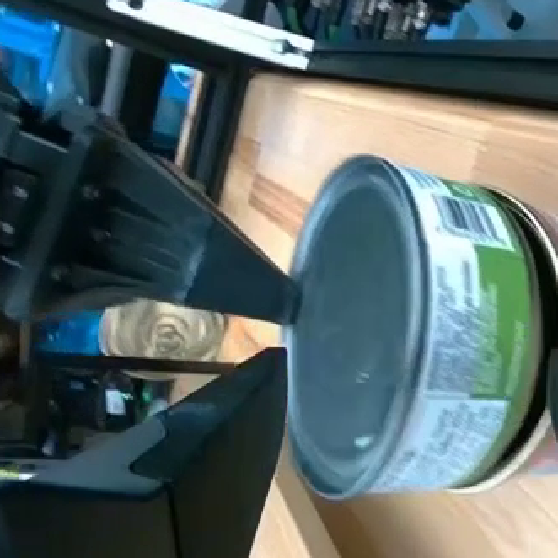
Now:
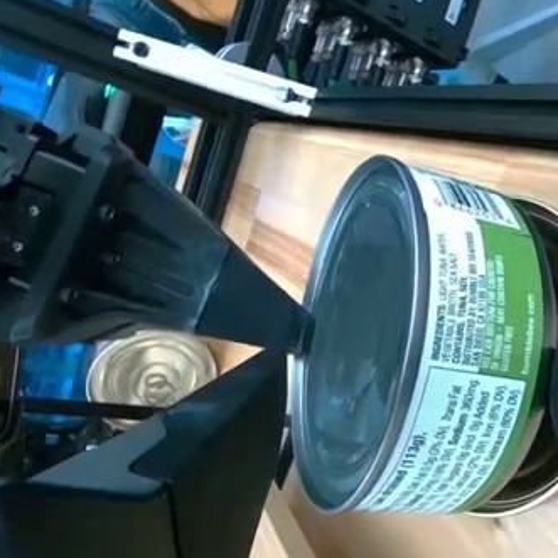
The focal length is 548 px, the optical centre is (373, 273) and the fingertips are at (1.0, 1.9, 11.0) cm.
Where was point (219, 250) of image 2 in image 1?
[204, 225]
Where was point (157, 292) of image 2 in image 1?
[146, 266]
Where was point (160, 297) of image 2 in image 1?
[149, 271]
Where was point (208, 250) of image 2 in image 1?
[193, 225]
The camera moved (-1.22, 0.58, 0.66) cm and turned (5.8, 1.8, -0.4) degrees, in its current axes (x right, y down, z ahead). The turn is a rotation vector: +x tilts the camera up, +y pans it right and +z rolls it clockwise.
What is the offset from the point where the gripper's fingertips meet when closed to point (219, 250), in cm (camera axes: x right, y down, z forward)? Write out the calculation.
In image 1: (204, 225)
Lens distortion: small
Corrected for the turn = (204, 225) rotated by (-5.8, -1.8, 0.4) degrees = (186, 279)
Parallax in x = 186 - 219 = -33 px
Pixels from centre = 186 - 373 = -187 px
Depth = (focal length × move right - pixels from centre × move ahead) / parallax = (548 × (-1.22) - (-187) × 0.66) / (-33) = (-668.56 - (-123.42)) / (-33) = -545.14 / (-33) = 16.5 cm
Right of the camera = (x - centre x) × depth / focal length = (219 - 373) × 16.5 / 548 = -4.6 cm
Down from the camera = (y - centre y) × depth / focal length = (250 - 273) × 16.5 / 548 = -0.7 cm
From the fingertips = (right, down, depth) - fingertips = (-4.6, -0.7, 16.5) - (1.0, 1.9, 11.0) = (-5.6, -2.6, 5.5) cm
Would the fingertips close on that exact spot? no
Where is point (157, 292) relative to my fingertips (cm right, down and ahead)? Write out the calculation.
In image 1: (146, 266)
Lens distortion: small
Corrected for the turn = (146, 266) rotated by (-5.8, -1.8, 0.4) degrees = (125, 320)
Parallax in x = 125 - 157 = -32 px
Pixels from centre = 125 - 373 = -248 px
Depth = (focal length × move right - pixels from centre × move ahead) / parallax = (548 × (-1.22) - (-248) × 0.66) / (-32) = (-668.56 - (-163.68)) / (-32) = -504.88 / (-32) = 15.8 cm
Right of the camera = (x - centre x) × depth / focal length = (157 - 373) × 15.8 / 548 = -6.2 cm
Down from the camera = (y - centre y) × depth / focal length = (292 - 273) × 15.8 / 548 = 0.5 cm
From the fingertips = (right, down, depth) - fingertips = (-6.2, 0.5, 15.8) - (1.0, 1.9, 11.0) = (-7.2, -1.4, 4.8) cm
Would the fingertips close on that exact spot? no
